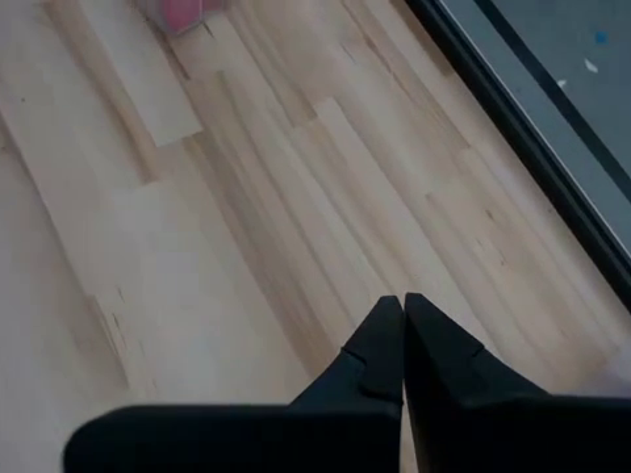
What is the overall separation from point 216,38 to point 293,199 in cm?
17.4

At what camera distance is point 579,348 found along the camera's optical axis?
34.7cm

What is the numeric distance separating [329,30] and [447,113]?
143mm

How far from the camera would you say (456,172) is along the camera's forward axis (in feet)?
1.273

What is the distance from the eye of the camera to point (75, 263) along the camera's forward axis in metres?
0.329

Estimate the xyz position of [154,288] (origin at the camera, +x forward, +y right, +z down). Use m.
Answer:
(0.329, -0.120, 0.039)

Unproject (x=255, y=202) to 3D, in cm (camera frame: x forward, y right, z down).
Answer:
(35.8, -4.9, -2.8)

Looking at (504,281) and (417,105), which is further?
(417,105)

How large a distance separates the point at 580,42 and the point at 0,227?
1943mm

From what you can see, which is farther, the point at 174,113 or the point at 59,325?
the point at 174,113

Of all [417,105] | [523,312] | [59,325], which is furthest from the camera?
[417,105]

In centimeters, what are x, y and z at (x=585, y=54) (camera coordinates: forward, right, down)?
(157.3, 105.2, -71.0)

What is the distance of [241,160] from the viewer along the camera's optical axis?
1.210 feet

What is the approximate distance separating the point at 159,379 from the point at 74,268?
0.104 m

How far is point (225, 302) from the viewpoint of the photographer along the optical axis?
33.1cm

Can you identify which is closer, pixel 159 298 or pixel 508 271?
pixel 159 298

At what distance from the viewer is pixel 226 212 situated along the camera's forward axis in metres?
0.353

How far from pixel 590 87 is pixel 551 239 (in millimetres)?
1524

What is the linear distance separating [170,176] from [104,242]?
0.234 ft

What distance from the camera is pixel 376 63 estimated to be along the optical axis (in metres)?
0.416

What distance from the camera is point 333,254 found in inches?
13.84

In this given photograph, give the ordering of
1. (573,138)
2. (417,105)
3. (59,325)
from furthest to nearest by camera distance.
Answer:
(573,138)
(417,105)
(59,325)

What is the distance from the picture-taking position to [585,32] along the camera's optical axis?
5.277 ft
